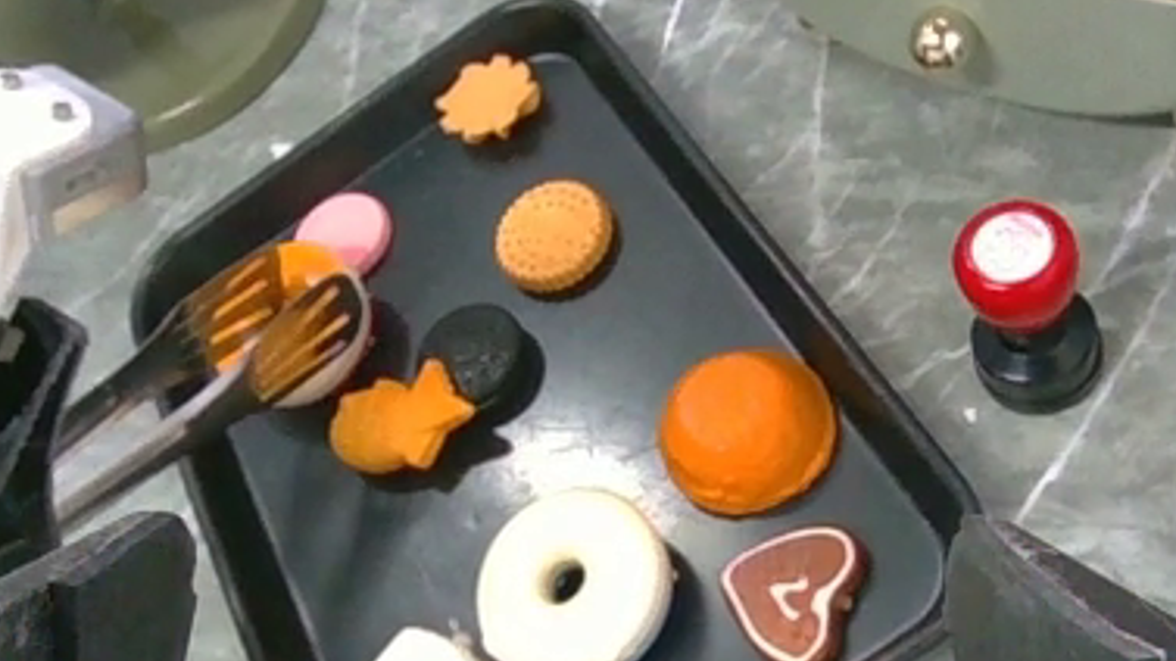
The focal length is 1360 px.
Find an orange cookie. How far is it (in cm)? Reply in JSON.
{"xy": [550, 247], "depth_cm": 53.5}
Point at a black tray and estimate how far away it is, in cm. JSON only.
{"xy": [341, 553], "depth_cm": 52.2}
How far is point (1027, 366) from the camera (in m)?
0.434
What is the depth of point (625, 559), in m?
0.446
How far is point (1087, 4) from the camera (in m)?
0.406
